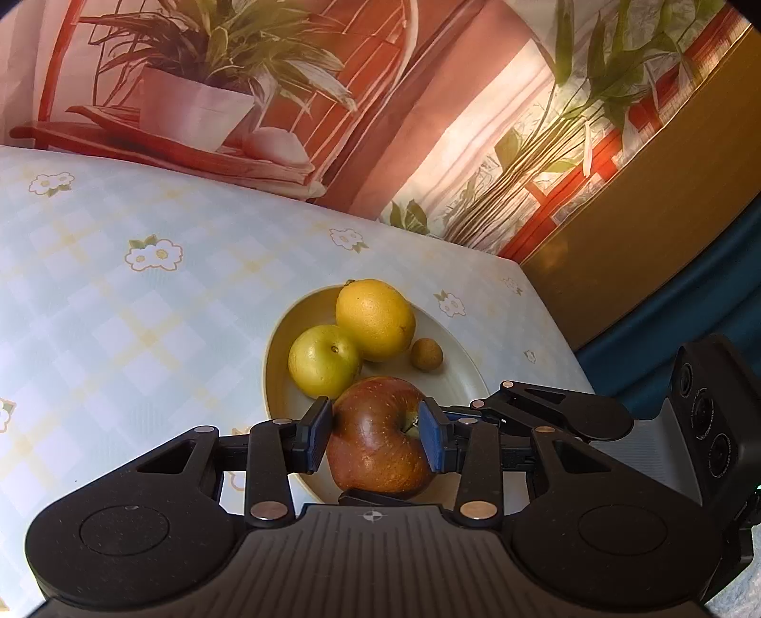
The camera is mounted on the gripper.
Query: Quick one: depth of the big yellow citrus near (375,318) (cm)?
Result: The big yellow citrus near (375,318) sits about 22.6 centimeters away.
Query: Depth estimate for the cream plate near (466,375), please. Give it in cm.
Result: I'd say 28.1 centimeters.
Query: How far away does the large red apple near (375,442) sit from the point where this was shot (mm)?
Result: I'd estimate 129 millimeters.
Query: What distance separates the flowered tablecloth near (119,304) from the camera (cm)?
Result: Estimated at 17.3 centimeters.
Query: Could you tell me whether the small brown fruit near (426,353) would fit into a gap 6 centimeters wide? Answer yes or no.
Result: Yes.
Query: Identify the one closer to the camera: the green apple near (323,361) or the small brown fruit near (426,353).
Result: The green apple.
